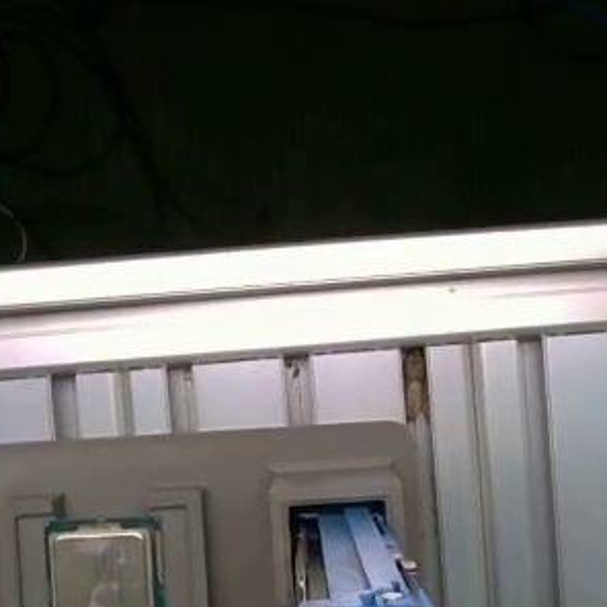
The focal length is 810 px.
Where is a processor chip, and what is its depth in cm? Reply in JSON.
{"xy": [103, 562], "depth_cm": 25.5}
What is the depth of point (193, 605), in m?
0.259
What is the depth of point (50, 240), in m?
1.101
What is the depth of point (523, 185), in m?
1.103
